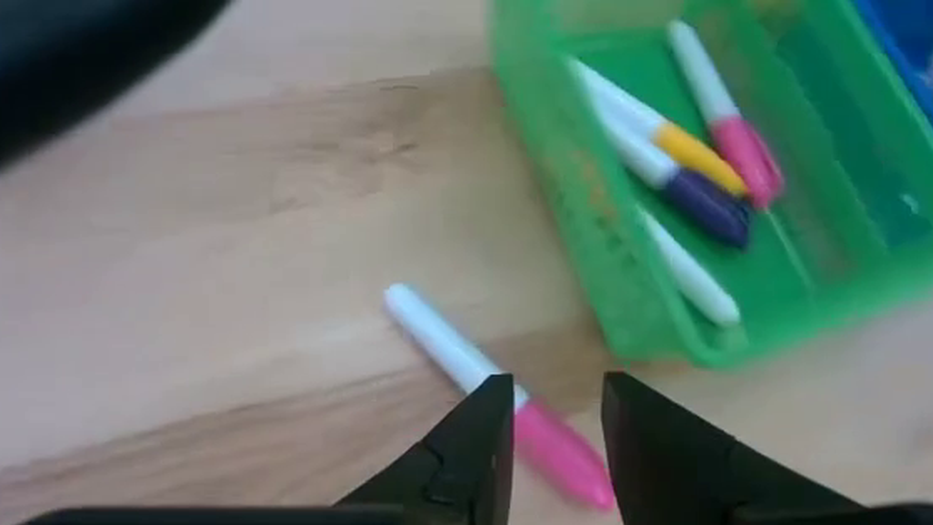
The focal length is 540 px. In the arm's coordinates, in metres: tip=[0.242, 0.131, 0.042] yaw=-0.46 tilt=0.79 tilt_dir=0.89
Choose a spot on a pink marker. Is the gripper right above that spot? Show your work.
Pink marker: at (555, 452)
Going straight down, the gripper lands at: (510, 445)
Offset right in the picture ~ 0.012 m
Offset up in the picture ~ -0.002 m
Picture right, in the arm's axes = (cos(yaw), sin(yaw)) = (cos(-0.46), sin(-0.46)) = (0.896, -0.444)
Picture up, in the arm's axes = (-sin(yaw), cos(yaw)) = (0.444, 0.896)
Move = offset right * picture right + offset up * picture up = 0.012 * (0.896, -0.444) + (-0.002) * (0.444, 0.896) = (0.010, -0.007) m
New position = tip + move = (0.242, 0.131) + (0.010, -0.007) = (0.252, 0.124) m
Distance to move = sqrt(0.010**2 + (-0.007)**2) = 0.012 m
Lined up (within 0.02 m)? 0.012 < 0.02, so yes
